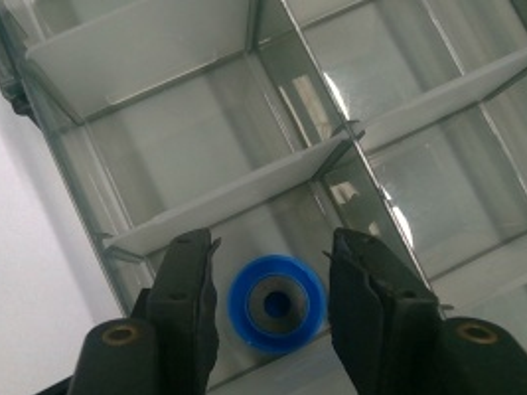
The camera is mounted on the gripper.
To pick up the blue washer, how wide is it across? 2.6 centimetres
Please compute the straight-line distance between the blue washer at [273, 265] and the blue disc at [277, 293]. 0.8 centimetres
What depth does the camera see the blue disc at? 11.9 centimetres
